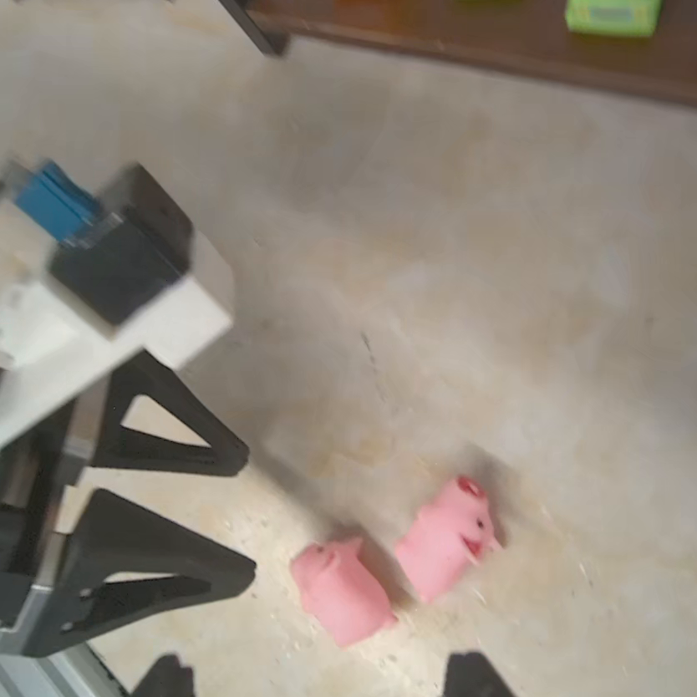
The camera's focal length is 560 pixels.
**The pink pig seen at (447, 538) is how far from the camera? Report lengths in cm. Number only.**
22.1

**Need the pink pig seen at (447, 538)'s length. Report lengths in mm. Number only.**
44

